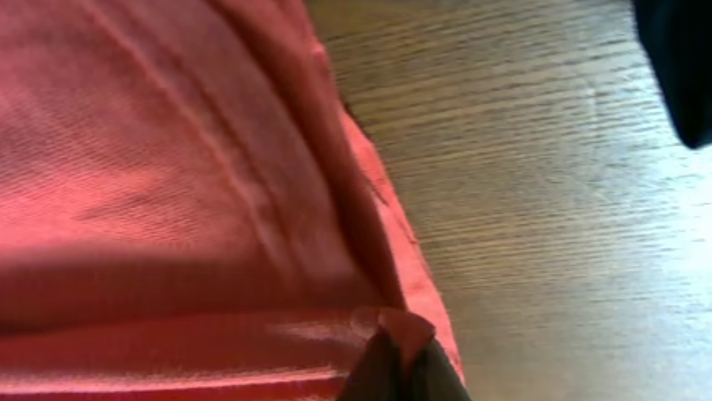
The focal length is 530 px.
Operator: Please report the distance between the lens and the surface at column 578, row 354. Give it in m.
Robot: I'd estimate 0.190m.
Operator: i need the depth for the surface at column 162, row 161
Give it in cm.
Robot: The camera is 13.6cm from the surface at column 162, row 161.
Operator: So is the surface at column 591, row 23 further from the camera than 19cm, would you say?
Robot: no
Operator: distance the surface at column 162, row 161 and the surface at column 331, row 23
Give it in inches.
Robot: My estimate is 2.3in.
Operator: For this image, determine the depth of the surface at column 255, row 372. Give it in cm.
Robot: The surface at column 255, row 372 sits about 16.3cm away.
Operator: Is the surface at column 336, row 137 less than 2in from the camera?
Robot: no
